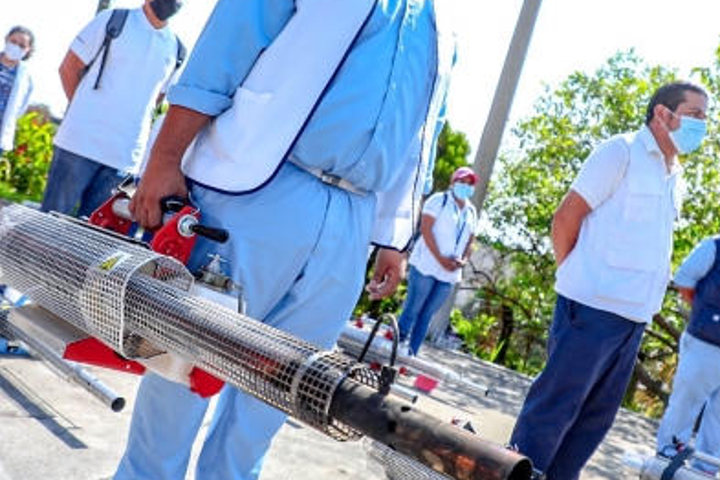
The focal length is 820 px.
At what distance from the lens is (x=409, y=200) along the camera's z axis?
2655 millimetres

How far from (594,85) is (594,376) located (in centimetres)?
1079

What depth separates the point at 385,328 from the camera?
25.3ft

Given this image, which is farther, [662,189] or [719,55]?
[719,55]

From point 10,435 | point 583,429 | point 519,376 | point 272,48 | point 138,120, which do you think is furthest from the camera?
point 519,376

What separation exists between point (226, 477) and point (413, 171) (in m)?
1.08

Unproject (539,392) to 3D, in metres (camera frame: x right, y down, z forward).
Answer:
(0.78, 0.66, 3.56)

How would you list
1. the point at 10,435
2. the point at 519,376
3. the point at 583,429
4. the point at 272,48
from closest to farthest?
the point at 272,48
the point at 10,435
the point at 583,429
the point at 519,376

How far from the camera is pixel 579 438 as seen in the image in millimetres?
3634

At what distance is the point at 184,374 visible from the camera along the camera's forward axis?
1850 millimetres

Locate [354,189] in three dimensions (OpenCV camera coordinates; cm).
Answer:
(-2, -15, 238)

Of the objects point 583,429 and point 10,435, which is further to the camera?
point 583,429

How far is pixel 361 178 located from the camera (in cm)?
232

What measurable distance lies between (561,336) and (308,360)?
7.67 feet

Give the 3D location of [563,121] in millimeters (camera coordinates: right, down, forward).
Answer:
(3457, -2009, 13755)

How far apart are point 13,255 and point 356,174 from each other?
0.99m

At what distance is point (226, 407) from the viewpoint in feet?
8.06

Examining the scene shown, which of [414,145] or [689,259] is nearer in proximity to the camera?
[414,145]

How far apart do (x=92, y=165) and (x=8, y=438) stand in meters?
2.10

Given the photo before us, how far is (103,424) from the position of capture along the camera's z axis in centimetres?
338

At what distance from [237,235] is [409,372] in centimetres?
477

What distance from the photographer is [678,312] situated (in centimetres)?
1201

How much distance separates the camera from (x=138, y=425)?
2305 millimetres
